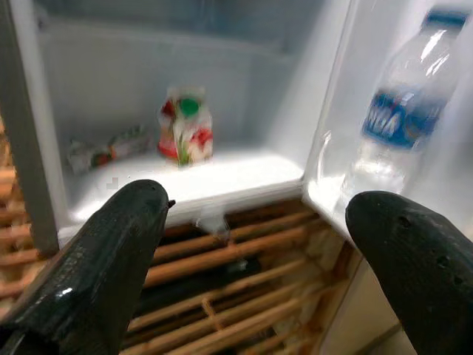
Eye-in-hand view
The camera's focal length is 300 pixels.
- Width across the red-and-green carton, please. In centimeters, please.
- 7.9 cm
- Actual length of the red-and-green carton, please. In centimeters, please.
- 11.6 cm
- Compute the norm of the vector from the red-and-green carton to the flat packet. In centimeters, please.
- 12.9 cm
